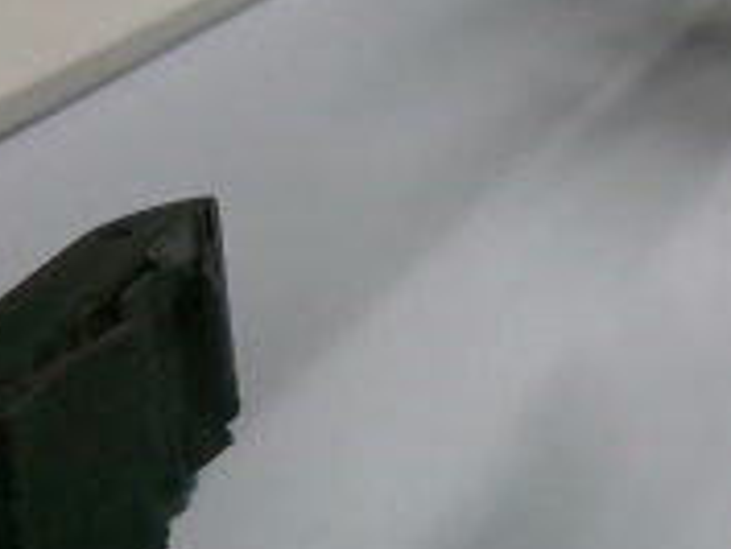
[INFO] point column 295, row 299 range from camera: 20.0 centimeters
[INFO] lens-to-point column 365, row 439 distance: 18.4 centimeters
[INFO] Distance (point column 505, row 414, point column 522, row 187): 6.7 centimeters
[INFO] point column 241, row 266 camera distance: 20.3 centimeters
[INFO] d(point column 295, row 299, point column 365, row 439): 3.6 centimeters
